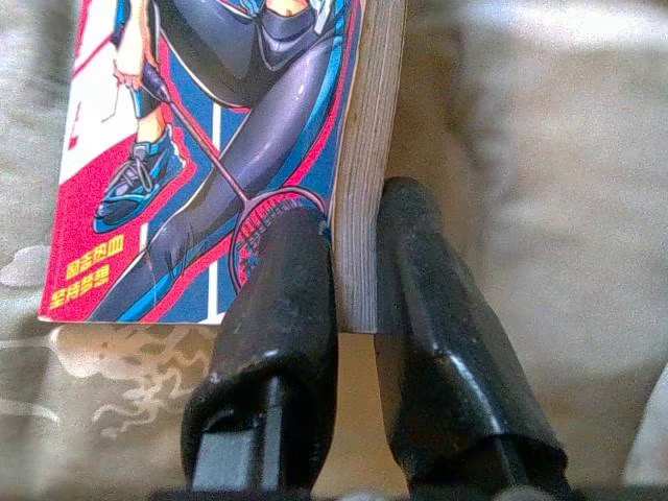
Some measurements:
Question: Please tell me whether the surface at (543, 63) or the surface at (61, 91) is farther from the camera.
Answer: surface at (61, 91)

Question: So how far away from us is the surface at (66, 188) in this picture (metres)? Roughly is fine.
Answer: 0.16

Question: How far is it from the surface at (523, 277) over to the surface at (292, 269) (metres)? Roughly is fine.
Answer: 0.08

Question: Which has the larger distance to the camera, the surface at (306, 265) or the surface at (523, 277)?
Answer: surface at (523, 277)

